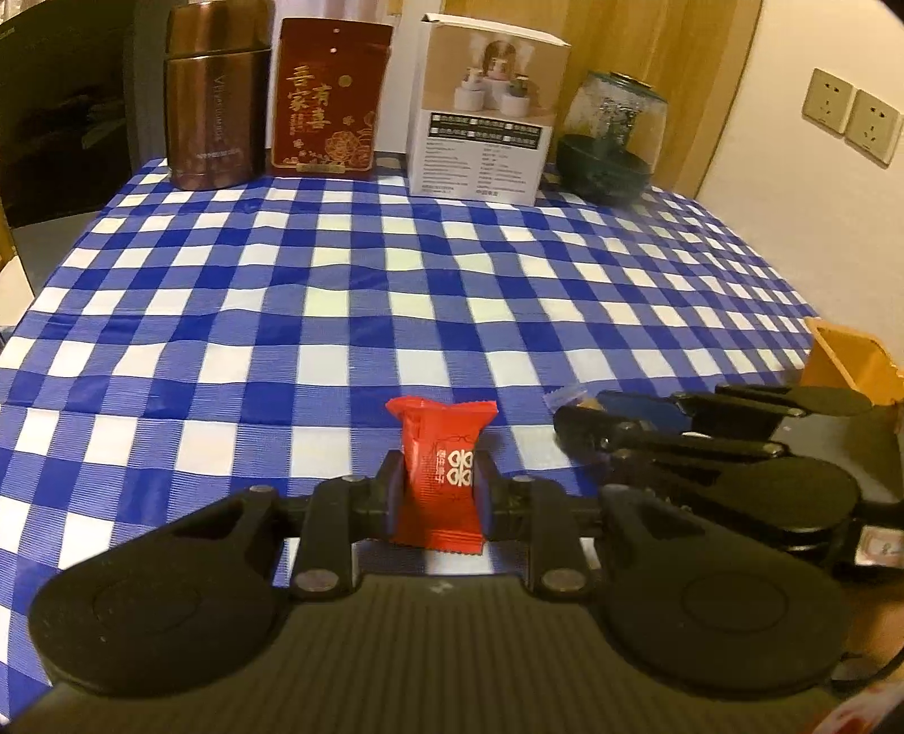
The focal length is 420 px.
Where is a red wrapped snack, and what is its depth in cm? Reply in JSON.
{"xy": [444, 469], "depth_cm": 15.0}
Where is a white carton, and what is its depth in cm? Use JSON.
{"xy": [489, 108], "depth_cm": 34.9}
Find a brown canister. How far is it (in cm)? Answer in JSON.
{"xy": [215, 96], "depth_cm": 29.9}
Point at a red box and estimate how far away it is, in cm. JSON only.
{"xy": [331, 96], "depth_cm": 34.4}
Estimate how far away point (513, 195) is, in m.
0.42
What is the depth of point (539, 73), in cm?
32.4
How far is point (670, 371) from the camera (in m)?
0.27
